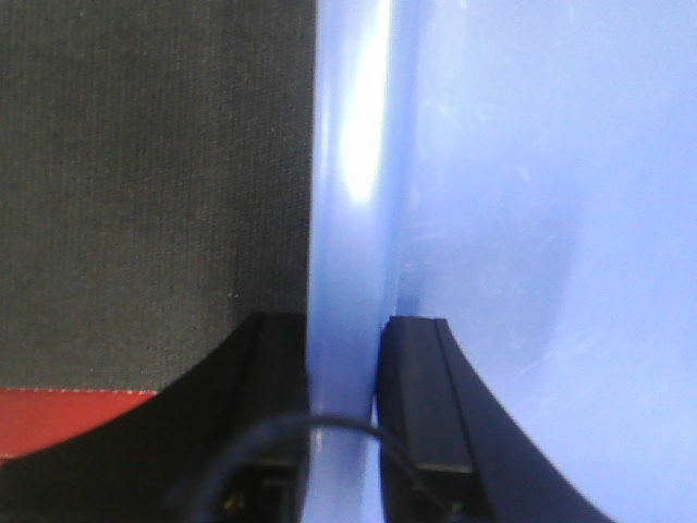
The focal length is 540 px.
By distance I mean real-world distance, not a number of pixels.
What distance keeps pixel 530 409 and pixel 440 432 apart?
0.294 feet

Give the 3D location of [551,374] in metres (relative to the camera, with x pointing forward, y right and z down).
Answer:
(0.151, 0.060, 0.038)

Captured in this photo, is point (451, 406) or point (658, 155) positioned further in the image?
point (658, 155)

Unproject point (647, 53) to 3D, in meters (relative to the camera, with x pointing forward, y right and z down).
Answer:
(0.128, 0.074, -0.043)

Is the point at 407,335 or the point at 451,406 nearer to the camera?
the point at 451,406

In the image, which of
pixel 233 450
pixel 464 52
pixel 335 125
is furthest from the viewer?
pixel 464 52

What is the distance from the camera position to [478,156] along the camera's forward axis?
13.6 cm

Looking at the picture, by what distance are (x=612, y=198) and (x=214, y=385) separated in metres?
0.112

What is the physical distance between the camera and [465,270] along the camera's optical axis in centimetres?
14.4

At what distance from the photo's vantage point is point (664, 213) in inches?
5.48

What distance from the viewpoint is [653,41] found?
0.414 feet

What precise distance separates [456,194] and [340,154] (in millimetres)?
49

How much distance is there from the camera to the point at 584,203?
0.458 feet

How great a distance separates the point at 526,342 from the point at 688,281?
44mm

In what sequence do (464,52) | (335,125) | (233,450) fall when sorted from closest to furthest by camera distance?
(233,450) → (335,125) → (464,52)

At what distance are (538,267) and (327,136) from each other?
76 millimetres

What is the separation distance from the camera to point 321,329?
99 mm

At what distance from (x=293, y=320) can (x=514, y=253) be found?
69 mm

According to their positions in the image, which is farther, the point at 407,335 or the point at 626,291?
the point at 626,291

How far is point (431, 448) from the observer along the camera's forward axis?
7.2cm

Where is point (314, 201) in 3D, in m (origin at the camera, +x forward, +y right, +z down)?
(0.104, -0.004, -0.007)

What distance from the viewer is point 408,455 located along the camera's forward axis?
0.236 ft

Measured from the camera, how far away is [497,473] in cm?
6.6
